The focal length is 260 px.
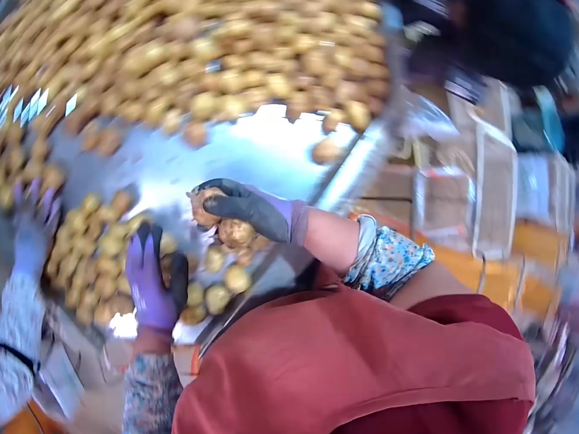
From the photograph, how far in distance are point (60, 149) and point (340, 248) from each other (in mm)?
494

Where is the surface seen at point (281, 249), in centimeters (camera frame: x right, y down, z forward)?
(-1.3, 5.5, 43.5)

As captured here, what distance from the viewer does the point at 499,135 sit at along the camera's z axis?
815 millimetres

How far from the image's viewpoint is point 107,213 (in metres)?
0.370

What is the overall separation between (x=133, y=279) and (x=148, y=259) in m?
0.043

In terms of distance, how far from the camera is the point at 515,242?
1.390 m

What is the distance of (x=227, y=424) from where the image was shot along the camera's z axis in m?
0.172

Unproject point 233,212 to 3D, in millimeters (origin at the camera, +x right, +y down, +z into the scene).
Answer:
(-65, -5, 301)

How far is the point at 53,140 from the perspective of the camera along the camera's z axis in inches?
12.68

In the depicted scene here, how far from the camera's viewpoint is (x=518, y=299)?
76.9cm

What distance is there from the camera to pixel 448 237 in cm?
93.2

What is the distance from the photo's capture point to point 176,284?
1.105ft

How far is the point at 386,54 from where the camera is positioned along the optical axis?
420 millimetres

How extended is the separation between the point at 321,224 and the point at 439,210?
2.884 ft

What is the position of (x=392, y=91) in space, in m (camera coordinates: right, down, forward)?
(0.195, -0.235, 0.429)
